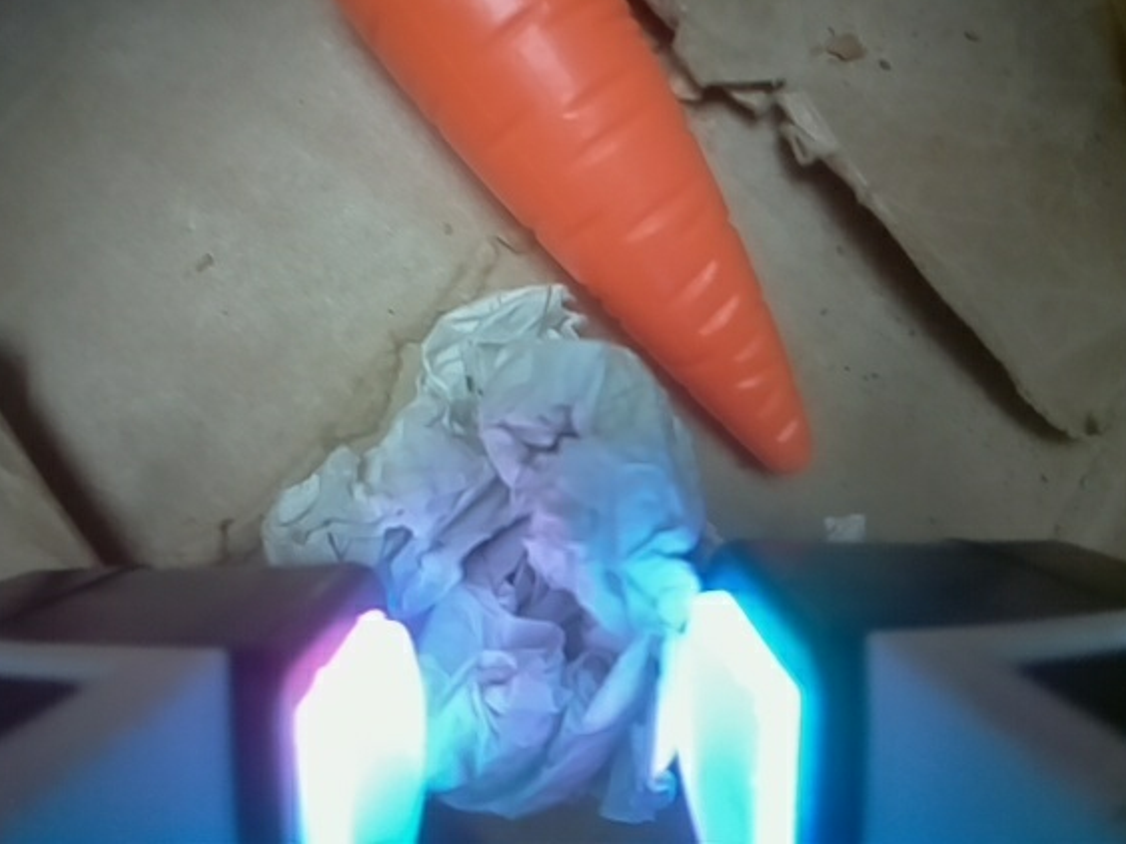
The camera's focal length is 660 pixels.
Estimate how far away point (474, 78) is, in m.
0.070
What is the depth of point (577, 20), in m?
0.069
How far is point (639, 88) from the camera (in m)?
0.071
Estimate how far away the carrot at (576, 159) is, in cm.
7.5
